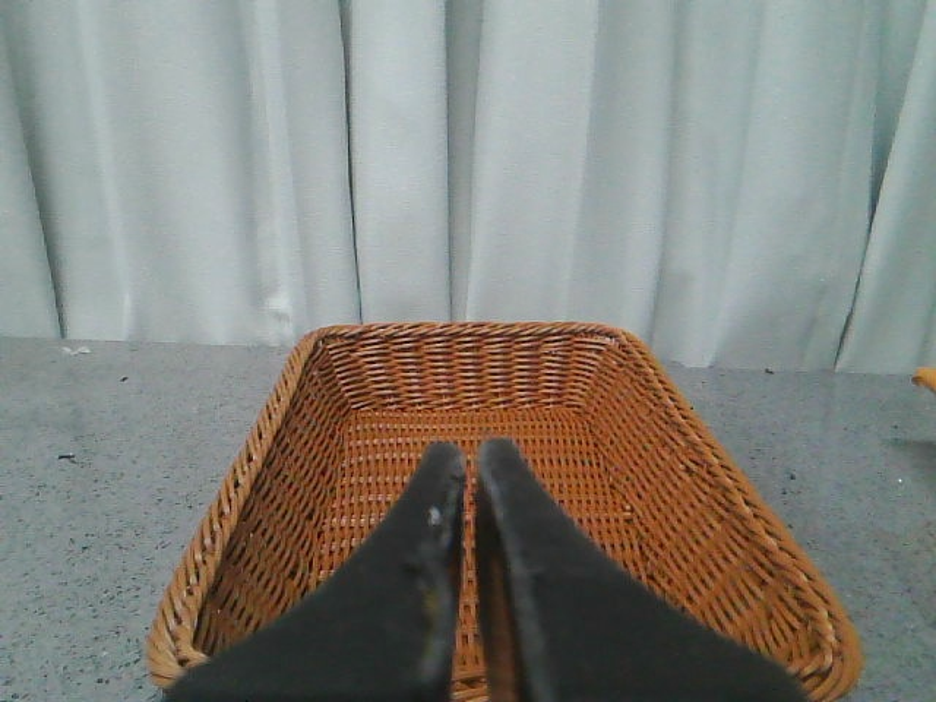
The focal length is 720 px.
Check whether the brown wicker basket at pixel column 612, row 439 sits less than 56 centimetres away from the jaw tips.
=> Yes
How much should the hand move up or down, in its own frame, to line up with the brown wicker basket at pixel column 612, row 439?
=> Down by 16.1 centimetres
